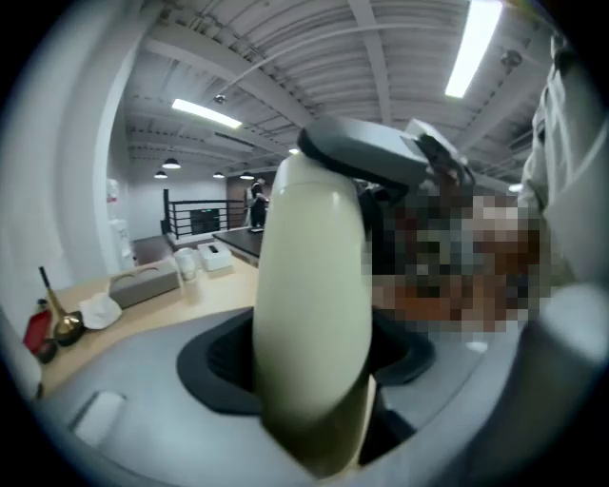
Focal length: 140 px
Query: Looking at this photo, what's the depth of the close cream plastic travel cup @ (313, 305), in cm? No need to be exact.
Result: Roughly 7 cm.
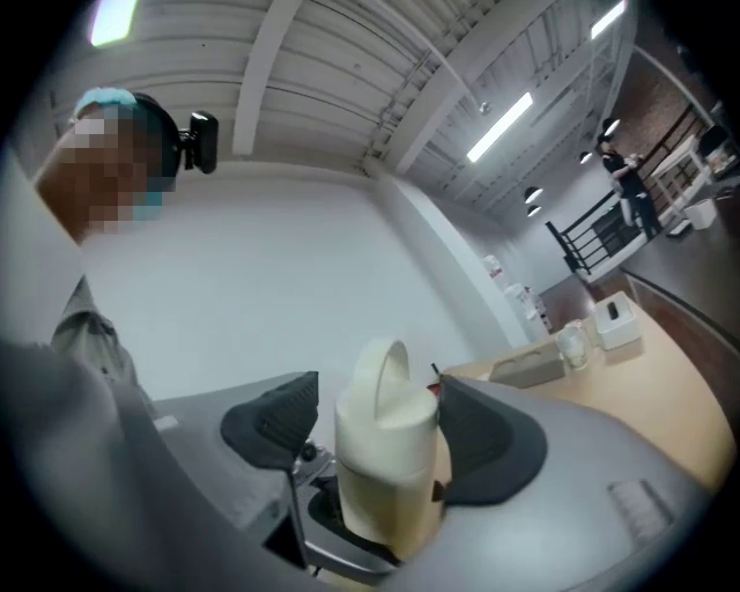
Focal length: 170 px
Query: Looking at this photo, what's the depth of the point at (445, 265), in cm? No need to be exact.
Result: Roughly 140 cm.
